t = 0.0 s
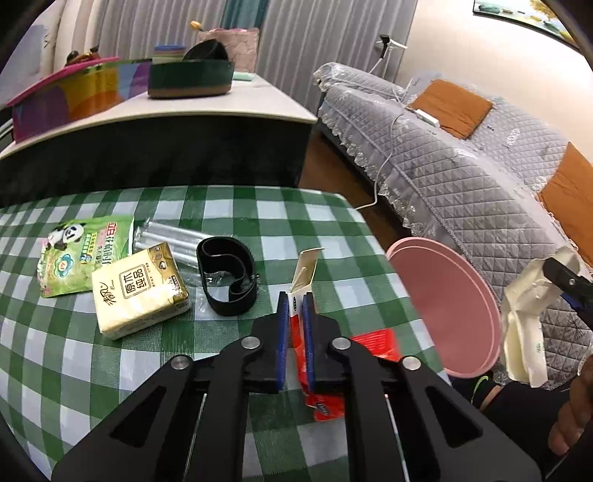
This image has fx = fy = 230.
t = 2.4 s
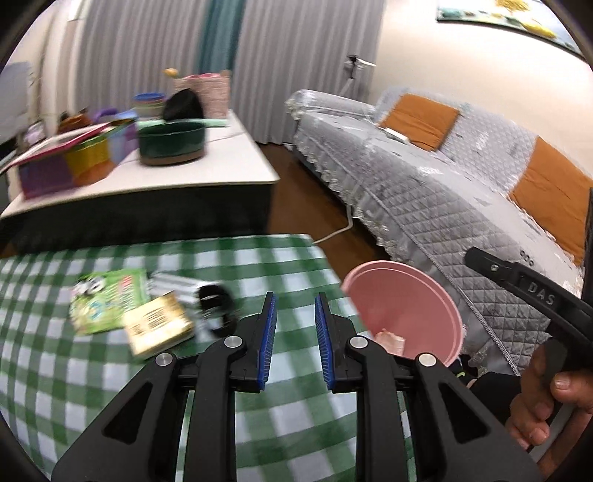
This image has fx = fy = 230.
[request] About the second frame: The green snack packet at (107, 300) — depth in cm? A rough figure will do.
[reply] 21 cm
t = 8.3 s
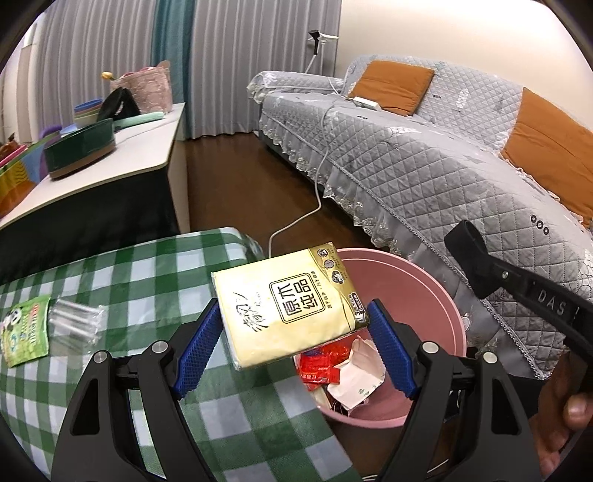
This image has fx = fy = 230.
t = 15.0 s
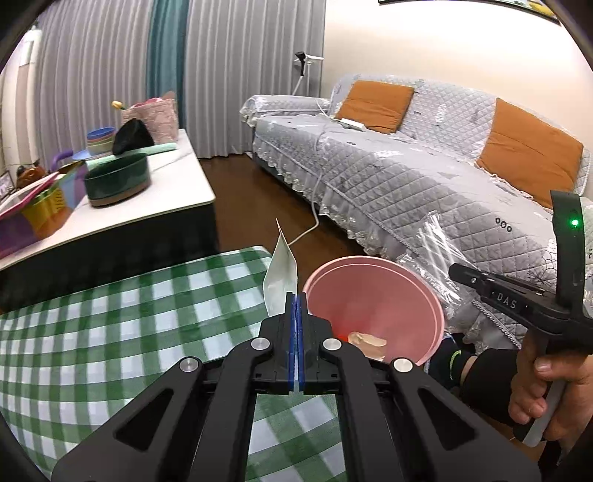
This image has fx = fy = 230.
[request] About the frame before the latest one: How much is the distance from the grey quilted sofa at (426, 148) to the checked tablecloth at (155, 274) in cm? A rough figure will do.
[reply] 58 cm
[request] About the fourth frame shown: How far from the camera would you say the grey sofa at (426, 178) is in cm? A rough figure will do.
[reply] 53 cm
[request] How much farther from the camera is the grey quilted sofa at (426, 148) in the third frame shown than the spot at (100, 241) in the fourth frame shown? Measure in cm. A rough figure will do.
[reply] 20 cm
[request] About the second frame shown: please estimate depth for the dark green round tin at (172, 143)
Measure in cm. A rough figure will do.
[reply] 31 cm
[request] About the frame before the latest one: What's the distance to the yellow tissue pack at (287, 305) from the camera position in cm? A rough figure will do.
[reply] 11 cm
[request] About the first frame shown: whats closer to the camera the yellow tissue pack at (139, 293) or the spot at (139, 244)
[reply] The yellow tissue pack at (139, 293)
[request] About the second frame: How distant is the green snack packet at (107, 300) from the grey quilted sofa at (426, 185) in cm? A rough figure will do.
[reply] 81 cm
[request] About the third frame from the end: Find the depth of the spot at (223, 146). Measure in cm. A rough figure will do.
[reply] 45 cm
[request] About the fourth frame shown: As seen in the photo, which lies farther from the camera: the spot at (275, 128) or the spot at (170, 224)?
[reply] The spot at (275, 128)
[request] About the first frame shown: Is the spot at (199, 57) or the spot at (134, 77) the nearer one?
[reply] The spot at (134, 77)
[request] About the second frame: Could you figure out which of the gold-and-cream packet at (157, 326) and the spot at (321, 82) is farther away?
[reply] The spot at (321, 82)
